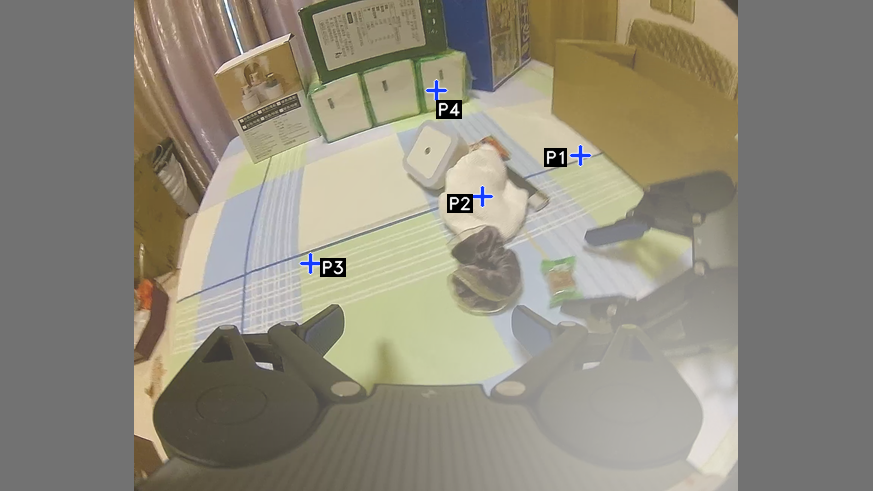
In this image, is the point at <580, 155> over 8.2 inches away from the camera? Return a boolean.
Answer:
true
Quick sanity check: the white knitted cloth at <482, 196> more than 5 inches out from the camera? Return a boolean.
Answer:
true
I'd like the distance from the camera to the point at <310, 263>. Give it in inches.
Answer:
10.4
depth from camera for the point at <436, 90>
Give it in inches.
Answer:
16.2
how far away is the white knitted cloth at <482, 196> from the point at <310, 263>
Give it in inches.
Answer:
7.0
